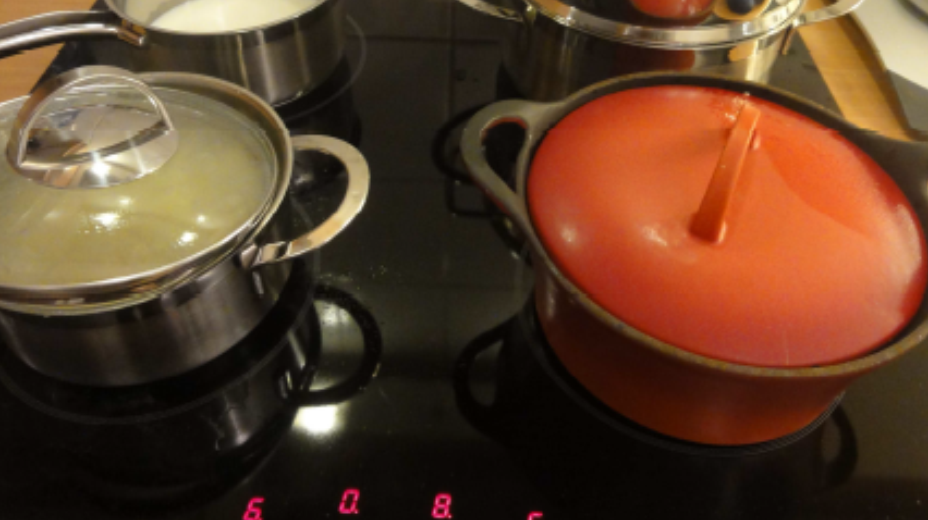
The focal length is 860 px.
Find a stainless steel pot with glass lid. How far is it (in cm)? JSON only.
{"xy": [114, 220], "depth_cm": 47.8}
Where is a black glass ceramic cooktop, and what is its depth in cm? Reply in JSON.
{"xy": [401, 377], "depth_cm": 52.9}
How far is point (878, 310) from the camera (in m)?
0.421
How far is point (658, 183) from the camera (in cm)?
46.3
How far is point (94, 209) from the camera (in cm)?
48.1
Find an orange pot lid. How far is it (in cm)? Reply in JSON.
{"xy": [728, 225], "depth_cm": 44.1}
